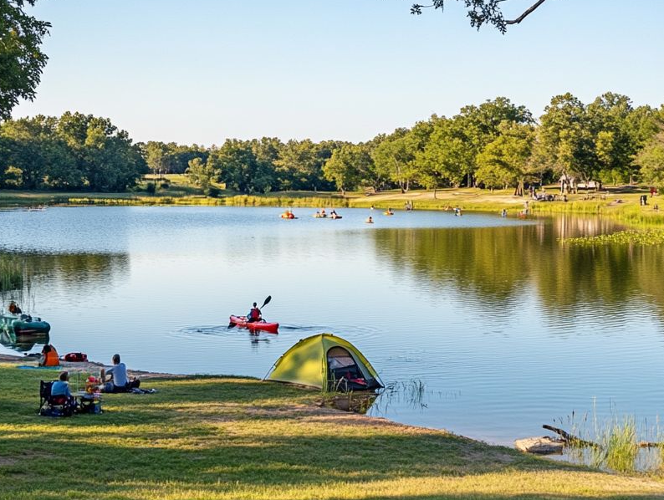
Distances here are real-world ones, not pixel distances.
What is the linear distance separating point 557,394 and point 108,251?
41.0m

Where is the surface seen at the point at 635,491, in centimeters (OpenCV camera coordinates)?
(404, 320, 1133)

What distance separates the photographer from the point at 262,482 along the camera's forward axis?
10.8m

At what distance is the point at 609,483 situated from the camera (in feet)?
38.7

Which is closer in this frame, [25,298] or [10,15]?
[10,15]

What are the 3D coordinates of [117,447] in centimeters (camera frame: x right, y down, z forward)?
(-309, 285, 1237)

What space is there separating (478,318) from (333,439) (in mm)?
17901

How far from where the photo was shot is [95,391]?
622 inches

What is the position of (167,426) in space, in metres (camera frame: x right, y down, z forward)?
(-2.70, 2.90, 14.06)

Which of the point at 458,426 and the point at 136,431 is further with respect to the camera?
the point at 458,426

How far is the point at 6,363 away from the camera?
21614 millimetres

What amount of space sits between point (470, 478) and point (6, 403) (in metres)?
8.56

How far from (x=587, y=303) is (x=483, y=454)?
70.6ft

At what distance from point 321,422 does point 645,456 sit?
5.56m

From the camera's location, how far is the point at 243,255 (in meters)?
53.3

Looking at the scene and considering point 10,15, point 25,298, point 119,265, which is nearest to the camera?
point 10,15

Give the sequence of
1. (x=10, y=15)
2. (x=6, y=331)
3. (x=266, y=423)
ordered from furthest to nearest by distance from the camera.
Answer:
(x=6, y=331) > (x=266, y=423) > (x=10, y=15)

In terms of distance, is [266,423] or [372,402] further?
[372,402]

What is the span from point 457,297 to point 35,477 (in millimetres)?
26661

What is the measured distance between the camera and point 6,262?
132 feet

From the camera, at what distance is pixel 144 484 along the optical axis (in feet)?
34.0

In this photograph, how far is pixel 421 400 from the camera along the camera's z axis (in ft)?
63.5

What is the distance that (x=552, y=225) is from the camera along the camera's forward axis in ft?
249
